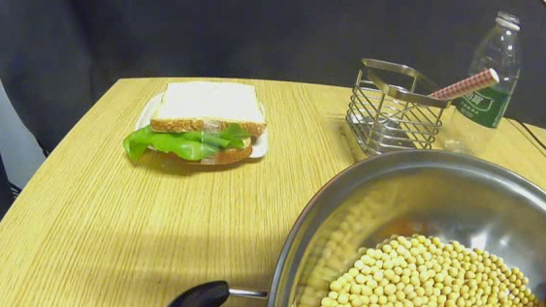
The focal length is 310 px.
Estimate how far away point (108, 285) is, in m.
0.178
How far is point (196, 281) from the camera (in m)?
0.185
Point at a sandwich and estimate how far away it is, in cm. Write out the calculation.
Pixel: (206, 125)
Endpoints: (149, 120), (264, 124)
Size in pixels = sqrt((264 - 149)^2 + (124 - 120)^2) = 115 px
Physical size ≈ 9.7 cm
Distance = focal length * physical size / size in pixels = 310 * 9.7 / 115 = 26.1 cm
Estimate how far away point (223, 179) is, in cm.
26.2
